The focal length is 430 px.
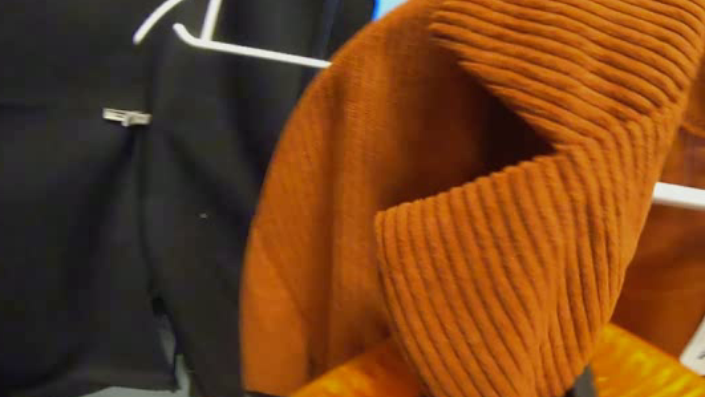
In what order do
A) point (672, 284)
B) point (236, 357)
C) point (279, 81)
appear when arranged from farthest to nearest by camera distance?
point (236, 357) → point (279, 81) → point (672, 284)

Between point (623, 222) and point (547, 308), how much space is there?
0.086 ft

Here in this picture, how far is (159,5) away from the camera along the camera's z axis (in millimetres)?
806

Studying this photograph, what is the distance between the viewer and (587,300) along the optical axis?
0.080m

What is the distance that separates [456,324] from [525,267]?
20 mm

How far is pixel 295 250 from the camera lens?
14.0cm

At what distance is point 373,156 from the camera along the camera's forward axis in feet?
0.390

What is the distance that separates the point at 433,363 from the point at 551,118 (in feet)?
0.208

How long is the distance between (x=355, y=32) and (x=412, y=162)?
0.641 meters

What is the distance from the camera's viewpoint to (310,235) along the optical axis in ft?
0.448

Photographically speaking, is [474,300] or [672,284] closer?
[474,300]

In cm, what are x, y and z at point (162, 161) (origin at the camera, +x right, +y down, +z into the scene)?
(-45.4, -6.8, 93.0)

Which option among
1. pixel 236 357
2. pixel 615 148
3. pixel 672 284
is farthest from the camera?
pixel 236 357

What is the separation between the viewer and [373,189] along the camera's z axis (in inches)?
4.77

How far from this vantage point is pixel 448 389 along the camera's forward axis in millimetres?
82

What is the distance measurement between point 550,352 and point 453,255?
3.4 cm

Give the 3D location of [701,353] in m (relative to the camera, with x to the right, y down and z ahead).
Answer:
(0.131, 0.086, 0.124)

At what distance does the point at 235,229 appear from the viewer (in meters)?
0.934

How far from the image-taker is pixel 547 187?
0.076 metres

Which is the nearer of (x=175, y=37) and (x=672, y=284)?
(x=672, y=284)

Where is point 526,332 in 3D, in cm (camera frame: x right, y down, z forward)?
(3.2, 3.3, 7.9)

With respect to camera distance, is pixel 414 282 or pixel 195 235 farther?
pixel 195 235
